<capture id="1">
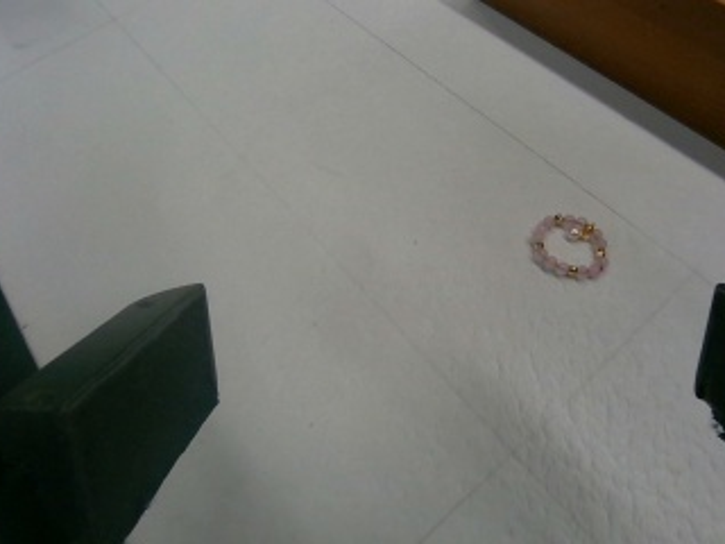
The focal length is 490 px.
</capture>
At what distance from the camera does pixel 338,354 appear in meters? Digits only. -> 0.175
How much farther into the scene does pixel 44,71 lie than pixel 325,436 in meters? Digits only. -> 0.111
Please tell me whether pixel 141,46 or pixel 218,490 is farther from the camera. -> pixel 141,46
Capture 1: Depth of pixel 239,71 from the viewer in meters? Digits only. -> 0.251
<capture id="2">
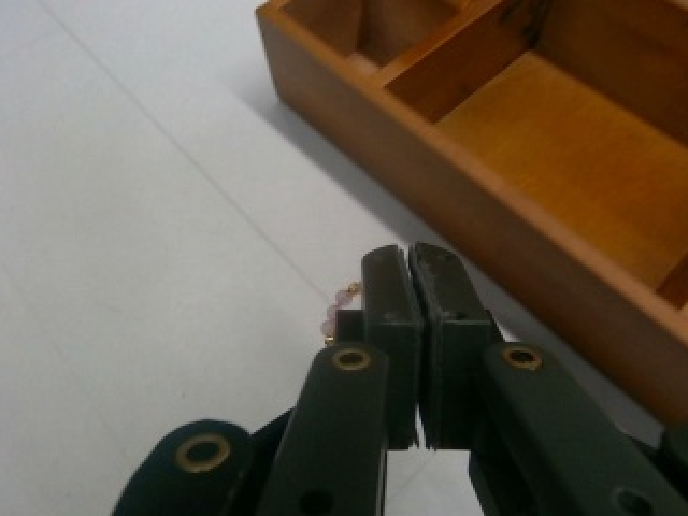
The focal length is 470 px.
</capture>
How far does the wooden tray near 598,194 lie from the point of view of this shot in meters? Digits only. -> 0.201
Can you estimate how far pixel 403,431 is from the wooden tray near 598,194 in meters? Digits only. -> 0.170
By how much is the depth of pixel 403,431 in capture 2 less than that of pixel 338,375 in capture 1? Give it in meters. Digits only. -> 0.094
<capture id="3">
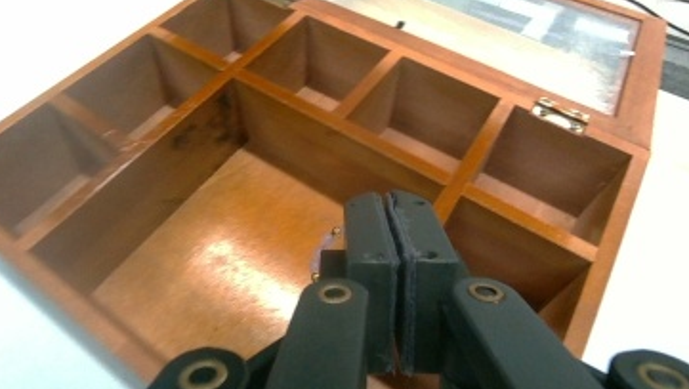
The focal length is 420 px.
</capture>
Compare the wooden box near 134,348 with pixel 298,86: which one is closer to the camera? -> wooden box near 134,348
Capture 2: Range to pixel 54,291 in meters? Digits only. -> 0.202
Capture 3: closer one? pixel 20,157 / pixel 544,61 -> pixel 20,157
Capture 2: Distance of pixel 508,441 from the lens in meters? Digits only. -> 0.061
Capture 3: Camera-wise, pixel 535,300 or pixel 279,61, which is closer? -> pixel 535,300
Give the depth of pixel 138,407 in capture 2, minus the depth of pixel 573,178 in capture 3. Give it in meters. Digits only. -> -0.032
